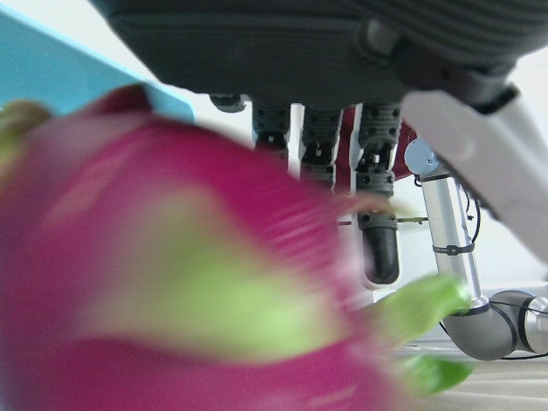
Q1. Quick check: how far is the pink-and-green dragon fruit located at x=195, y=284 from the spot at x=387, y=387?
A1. It comes to 2.7 inches.

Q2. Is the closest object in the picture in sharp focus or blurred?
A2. The closest object is blurred.

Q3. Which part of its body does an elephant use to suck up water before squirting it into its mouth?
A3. Its trunk

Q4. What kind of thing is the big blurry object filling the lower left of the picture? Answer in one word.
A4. Fruit

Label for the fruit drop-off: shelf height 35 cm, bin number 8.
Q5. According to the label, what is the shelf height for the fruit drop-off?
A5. The shelf height is 35 cm.

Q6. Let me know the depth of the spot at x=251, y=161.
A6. Looks like 4.6 inches.

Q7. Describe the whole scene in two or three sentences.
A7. A blurry pink-and-green dragon fruit is very close to the camera, with a black robotic hand reaching in from the top. Behind them are a light blue object on the left and a silver and grey robot arm on the right. The background is mostly white and bright.

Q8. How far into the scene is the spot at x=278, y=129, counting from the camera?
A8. 7.2 inches.

